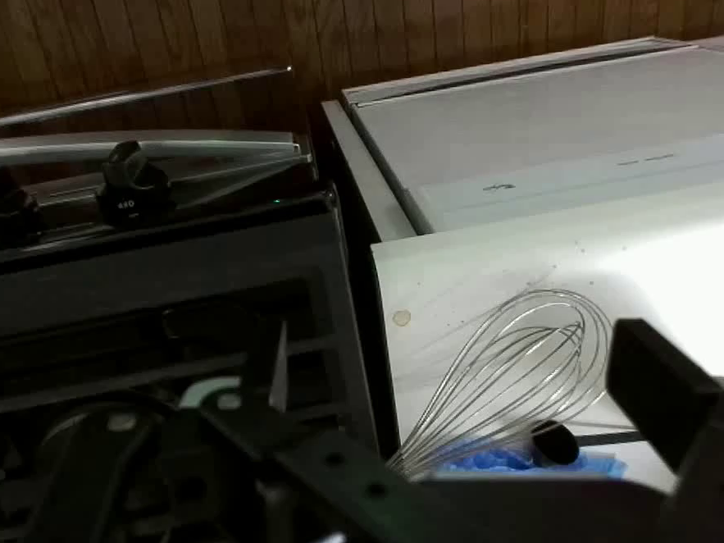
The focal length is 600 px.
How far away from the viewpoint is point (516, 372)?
435 mm

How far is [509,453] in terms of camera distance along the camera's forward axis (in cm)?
45.3

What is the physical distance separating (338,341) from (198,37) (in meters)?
0.678

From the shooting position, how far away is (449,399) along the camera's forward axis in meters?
0.437

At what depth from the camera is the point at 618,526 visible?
0.088 meters

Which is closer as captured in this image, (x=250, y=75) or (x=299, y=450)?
(x=299, y=450)

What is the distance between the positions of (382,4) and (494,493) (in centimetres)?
91.0

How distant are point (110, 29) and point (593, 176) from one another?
2.406 ft

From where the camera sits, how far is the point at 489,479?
99 mm

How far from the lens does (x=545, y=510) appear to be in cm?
9.0

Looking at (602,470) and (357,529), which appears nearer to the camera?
(357,529)

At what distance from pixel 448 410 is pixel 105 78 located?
2.447 feet

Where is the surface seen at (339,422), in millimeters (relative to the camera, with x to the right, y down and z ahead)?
(-16, 101, 400)

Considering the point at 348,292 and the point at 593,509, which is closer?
the point at 593,509

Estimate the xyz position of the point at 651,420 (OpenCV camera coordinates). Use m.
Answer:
(0.066, 0.034, 0.141)

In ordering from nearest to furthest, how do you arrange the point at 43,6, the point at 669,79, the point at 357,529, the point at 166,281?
the point at 357,529 → the point at 166,281 → the point at 669,79 → the point at 43,6

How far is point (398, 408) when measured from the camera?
435 millimetres

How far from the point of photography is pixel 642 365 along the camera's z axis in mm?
145

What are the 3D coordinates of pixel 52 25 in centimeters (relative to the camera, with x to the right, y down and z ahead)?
(-44.7, -35.5, 85.2)

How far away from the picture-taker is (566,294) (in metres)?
0.413

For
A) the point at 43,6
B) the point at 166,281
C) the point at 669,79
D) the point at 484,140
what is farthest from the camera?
the point at 43,6

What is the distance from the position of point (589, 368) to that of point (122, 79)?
781 millimetres

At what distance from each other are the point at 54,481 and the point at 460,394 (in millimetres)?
369
